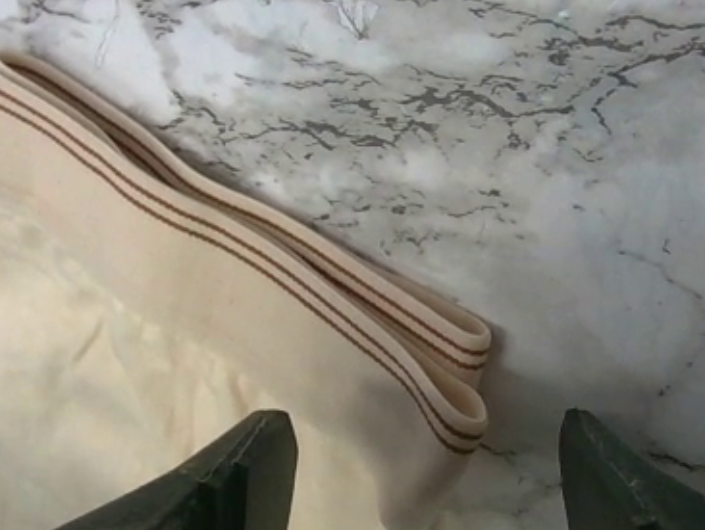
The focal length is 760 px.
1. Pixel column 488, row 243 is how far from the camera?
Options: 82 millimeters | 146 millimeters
146 millimeters
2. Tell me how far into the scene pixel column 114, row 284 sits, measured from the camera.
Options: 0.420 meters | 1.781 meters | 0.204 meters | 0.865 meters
0.204 meters
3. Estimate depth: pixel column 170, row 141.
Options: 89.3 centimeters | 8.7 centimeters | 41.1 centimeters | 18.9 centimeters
18.9 centimeters
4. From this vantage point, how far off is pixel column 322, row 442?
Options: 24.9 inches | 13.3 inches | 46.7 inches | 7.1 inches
7.1 inches
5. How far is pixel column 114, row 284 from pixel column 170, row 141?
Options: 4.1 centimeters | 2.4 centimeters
4.1 centimeters
